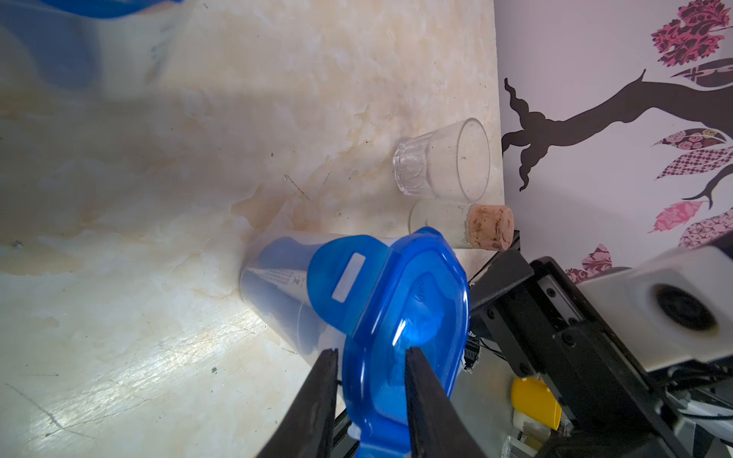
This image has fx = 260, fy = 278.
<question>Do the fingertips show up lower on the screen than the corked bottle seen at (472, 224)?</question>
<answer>Yep.</answer>
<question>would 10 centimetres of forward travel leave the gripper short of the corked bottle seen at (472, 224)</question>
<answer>Yep</answer>
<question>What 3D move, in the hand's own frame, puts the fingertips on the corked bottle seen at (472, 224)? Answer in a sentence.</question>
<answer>In the tool frame, the offset from the fingertips to the corked bottle seen at (472, 224) is 12 centimetres to the right, 5 centimetres down and 19 centimetres forward.</answer>
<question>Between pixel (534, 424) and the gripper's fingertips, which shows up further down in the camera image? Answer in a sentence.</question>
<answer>Pixel (534, 424) is further down in the camera image.</answer>
